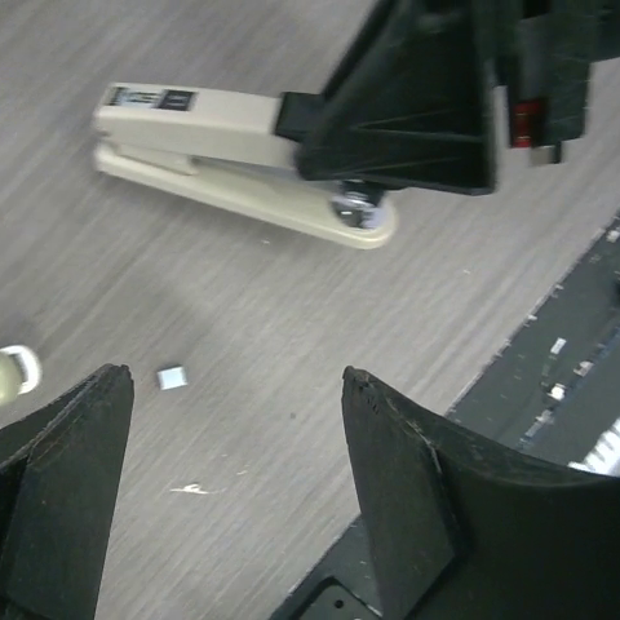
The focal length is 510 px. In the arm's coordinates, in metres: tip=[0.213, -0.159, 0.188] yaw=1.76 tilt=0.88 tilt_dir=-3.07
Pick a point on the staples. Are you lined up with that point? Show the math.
Staples: pixel (171, 377)
Going straight down, the gripper lands at: (198, 339)
Error right in the picture ≈ -0.018 m
Error up in the picture ≈ -0.024 m
Picture right, in the arm's axes = (cos(yaw), sin(yaw)) = (cos(1.76), sin(1.76)) = (-0.188, 0.982)
Picture up, in the arm's axes = (-sin(yaw), cos(yaw)) = (-0.982, -0.188)
Move = error right × picture right + error up × picture up = -0.018 × (-0.188, 0.982) + (-0.024) × (-0.982, -0.188) = (0.027, -0.013) m
New position = tip + move = (0.213, -0.159) + (0.027, -0.013) = (0.240, -0.172) m
Length of the move = √(0.027² + (-0.013)²) = 0.030 m
Lined up (within 0.02 m)? 0.030 ≥ 0.02, so no
